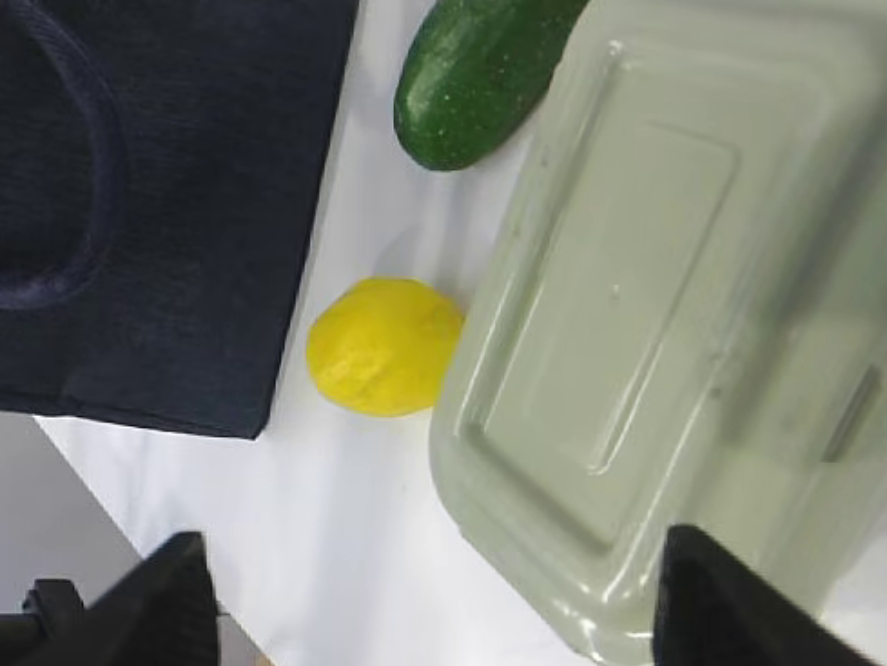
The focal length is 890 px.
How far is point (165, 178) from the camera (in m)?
0.37
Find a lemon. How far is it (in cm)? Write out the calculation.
Pixel: (380, 352)
Opposite edges: (357, 411), (404, 278)
Size in pixels = sqrt((404 - 357)**2 + (411 - 278)**2) = 141 px
Actual size ~ 4.9 cm
Distance = focal length * actual size / size in pixels = 890 * 4.9 / 141 = 30.9 cm
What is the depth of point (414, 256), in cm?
34.9
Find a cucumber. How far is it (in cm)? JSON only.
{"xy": [483, 55], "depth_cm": 27.1}
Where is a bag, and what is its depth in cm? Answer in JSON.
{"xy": [89, 173], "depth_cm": 34.2}
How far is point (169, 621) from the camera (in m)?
0.10
